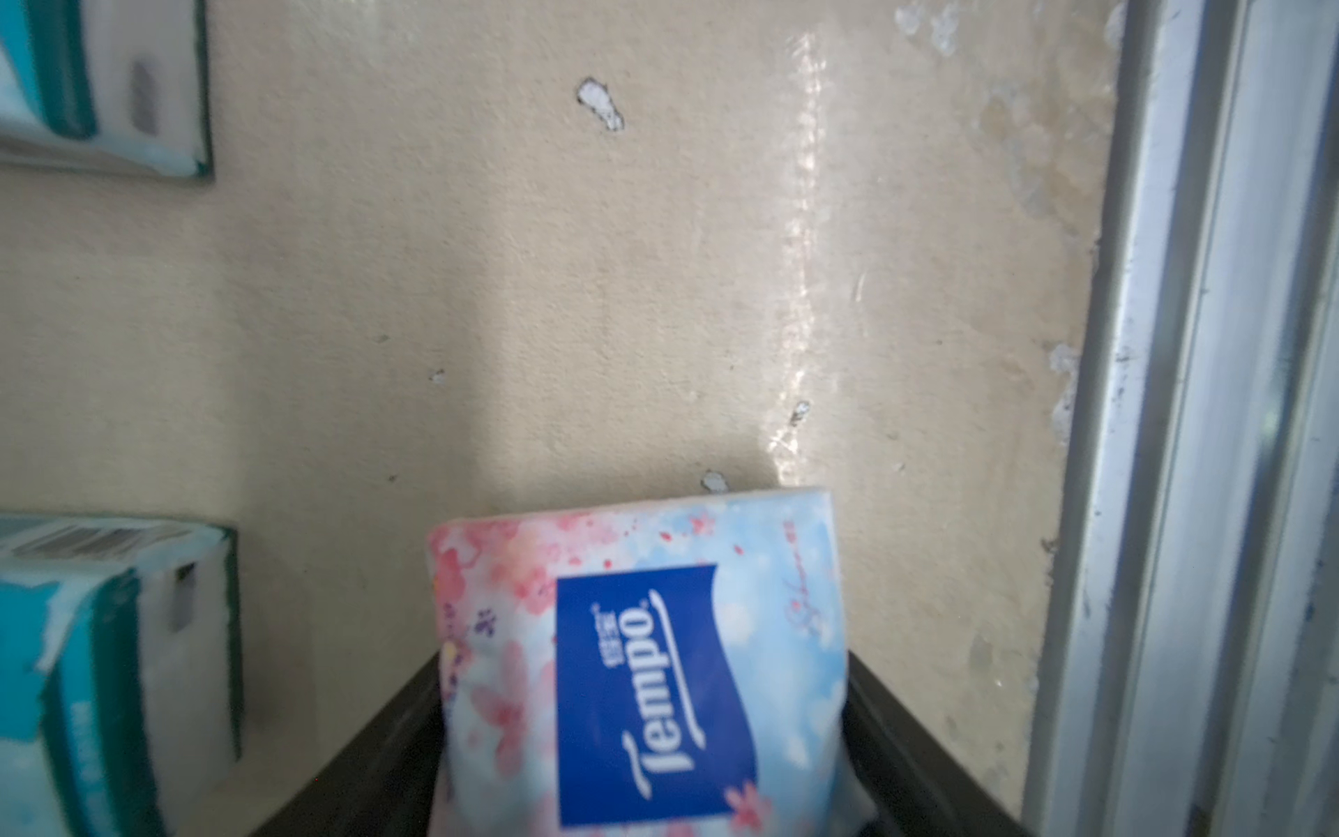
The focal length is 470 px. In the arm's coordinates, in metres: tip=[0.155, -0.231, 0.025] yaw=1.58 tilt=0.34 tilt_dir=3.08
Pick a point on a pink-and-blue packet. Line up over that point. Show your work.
Pink-and-blue packet: at (629, 653)
Where the gripper would land: (648, 670)
Error right in the image ≈ -0.003 m
Error up in the image ≈ 0.020 m
Image right, in the arm's axes = (cos(yaw), sin(yaw)) = (cos(1.58), sin(1.58)) = (-0.009, 1.000)
Image up, in the arm's axes = (-sin(yaw), cos(yaw)) = (-1.000, -0.009)
Move = error right * image right + error up * image up = -0.003 * (-0.009, 1.000) + 0.020 * (-1.000, -0.009) = (-0.020, -0.003) m
Goal = tip + move = (0.155, -0.231) + (-0.020, -0.003) = (0.135, -0.234) m
Length of the move = sqrt((-0.020)^2 + (-0.003)^2) = 0.02022 m
Already lined up (within 0.02 m)? 0.02022 >= 0.02, so no
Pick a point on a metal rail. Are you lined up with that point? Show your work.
Metal rail: at (1194, 434)
Where the gripper would land: (648, 670)
Error right in the image ≈ 0.128 m
Error up in the image ≈ 0.041 m
Image right, in the arm's axes = (cos(yaw), sin(yaw)) = (cos(1.58), sin(1.58)) = (-0.009, 1.000)
Image up, in the arm's axes = (-sin(yaw), cos(yaw)) = (-1.000, -0.009)
Move = error right * image right + error up * image up = 0.128 * (-0.009, 1.000) + 0.041 * (-1.000, -0.009) = (-0.042, 0.128) m
Goal = tip + move = (0.155, -0.231) + (-0.042, 0.128) = (0.113, -0.103) m
Length of the move = sqrt((-0.042)^2 + 0.128^2) = 0.135 m
Lined up (within 0.02 m)? 0.135 >= 0.02, so no
